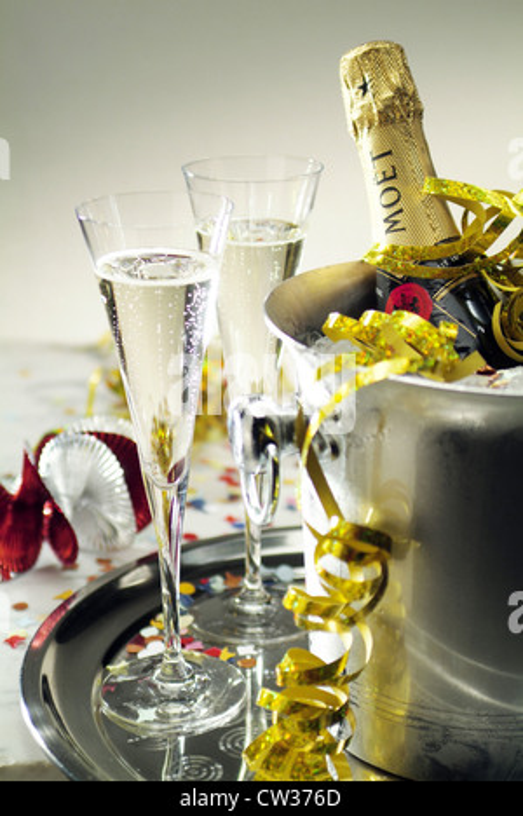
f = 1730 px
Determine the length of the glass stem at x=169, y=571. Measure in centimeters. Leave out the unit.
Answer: 8.7
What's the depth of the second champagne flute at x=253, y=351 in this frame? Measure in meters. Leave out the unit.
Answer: 0.814
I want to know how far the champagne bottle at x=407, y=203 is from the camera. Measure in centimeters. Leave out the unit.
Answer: 78.5
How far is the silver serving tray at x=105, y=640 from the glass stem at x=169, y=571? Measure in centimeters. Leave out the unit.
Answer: 6.0
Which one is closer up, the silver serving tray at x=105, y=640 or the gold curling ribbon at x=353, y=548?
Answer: gold curling ribbon
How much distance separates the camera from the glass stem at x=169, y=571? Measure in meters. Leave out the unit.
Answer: 0.769
